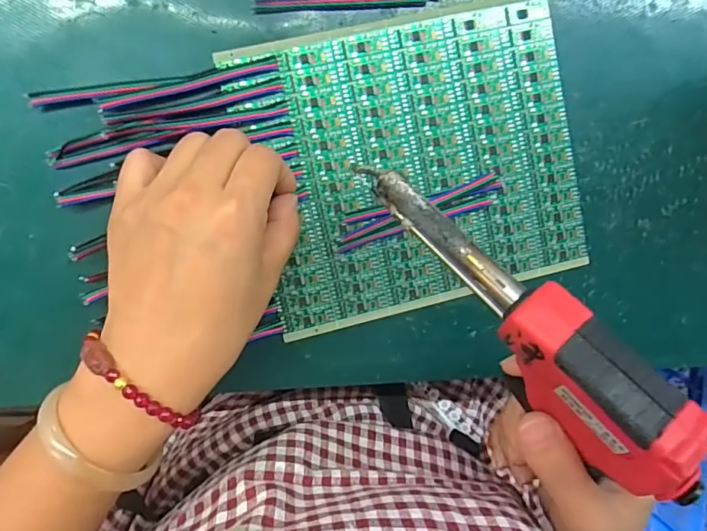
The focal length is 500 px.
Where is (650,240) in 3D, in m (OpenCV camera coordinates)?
(0.188, -0.016, 0.325)

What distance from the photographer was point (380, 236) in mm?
296

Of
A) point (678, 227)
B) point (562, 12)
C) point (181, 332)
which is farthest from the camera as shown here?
point (678, 227)

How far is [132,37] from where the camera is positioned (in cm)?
26.3

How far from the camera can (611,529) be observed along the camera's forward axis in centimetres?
22.7

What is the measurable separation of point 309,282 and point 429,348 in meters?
0.09

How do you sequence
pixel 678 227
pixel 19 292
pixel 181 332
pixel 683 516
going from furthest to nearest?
pixel 683 516
pixel 678 227
pixel 19 292
pixel 181 332

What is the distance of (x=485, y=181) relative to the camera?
0.30 meters

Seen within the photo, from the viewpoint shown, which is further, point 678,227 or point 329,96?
point 678,227

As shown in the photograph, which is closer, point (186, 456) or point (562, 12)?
point (562, 12)

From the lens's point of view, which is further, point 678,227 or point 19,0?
point 678,227

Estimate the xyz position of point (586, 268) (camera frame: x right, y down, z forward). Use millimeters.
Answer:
(147, 2, 321)

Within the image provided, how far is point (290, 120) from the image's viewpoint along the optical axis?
0.28 m

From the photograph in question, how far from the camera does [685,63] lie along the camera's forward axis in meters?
0.31

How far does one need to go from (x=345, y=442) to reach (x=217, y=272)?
0.15m

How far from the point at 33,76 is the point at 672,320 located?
0.41m

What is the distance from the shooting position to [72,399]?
21.7cm

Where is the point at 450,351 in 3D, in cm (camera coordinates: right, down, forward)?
(6.0, 5.3, 31.3)

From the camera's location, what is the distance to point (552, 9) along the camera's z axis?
11.64 inches

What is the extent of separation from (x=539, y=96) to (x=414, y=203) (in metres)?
0.13

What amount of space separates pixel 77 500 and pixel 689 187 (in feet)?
1.25

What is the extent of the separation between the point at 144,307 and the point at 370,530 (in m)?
0.13

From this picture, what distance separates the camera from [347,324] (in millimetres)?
300
